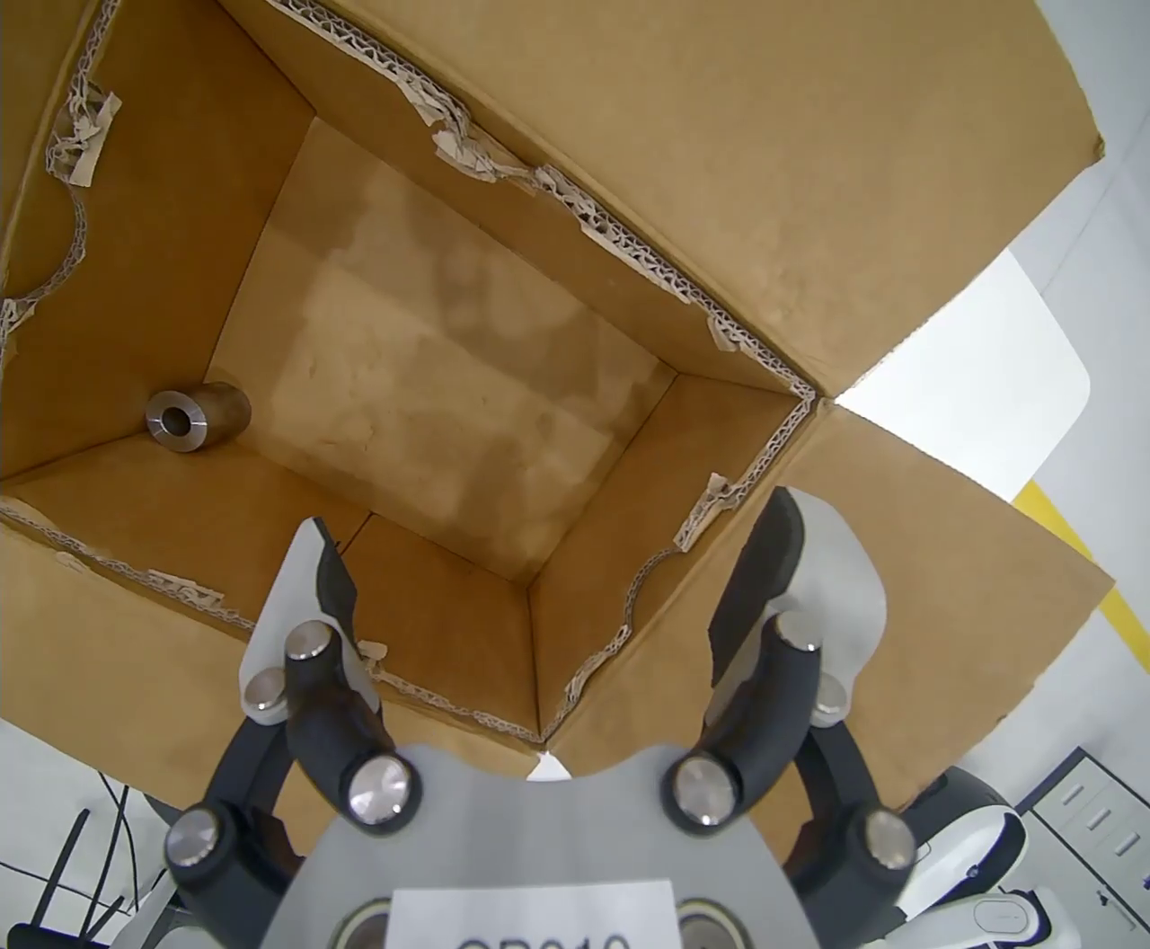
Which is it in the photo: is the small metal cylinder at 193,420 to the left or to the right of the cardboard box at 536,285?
left
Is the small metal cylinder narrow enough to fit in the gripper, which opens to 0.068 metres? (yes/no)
Yes
